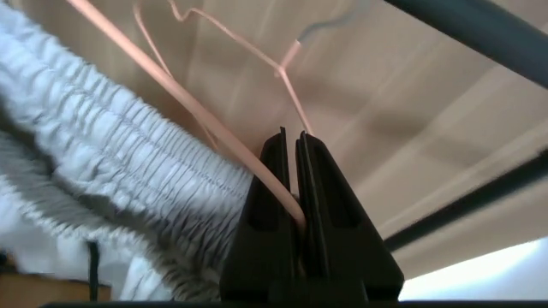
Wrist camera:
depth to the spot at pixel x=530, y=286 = 30.1 in
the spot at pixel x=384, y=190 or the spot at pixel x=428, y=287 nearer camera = The spot at pixel x=384, y=190
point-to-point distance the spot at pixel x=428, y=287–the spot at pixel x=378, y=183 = 23.2 in
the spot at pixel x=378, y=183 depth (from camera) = 28.4 in
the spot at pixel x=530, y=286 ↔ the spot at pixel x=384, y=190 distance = 19.5 in
